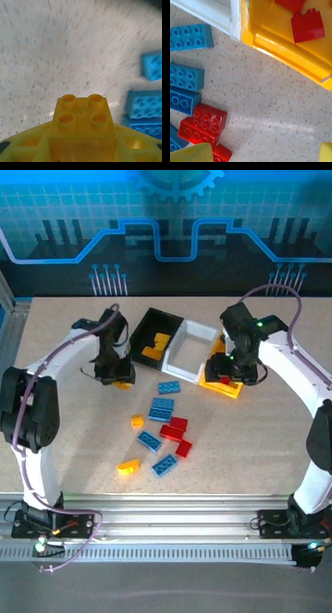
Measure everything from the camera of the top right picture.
gripper advance to level with the yellow bin at pixel x=294, y=54 (cm): 9.9
the yellow bin at pixel x=294, y=54 offset from gripper (L/R) (cm; use signs: + is right): 3.2
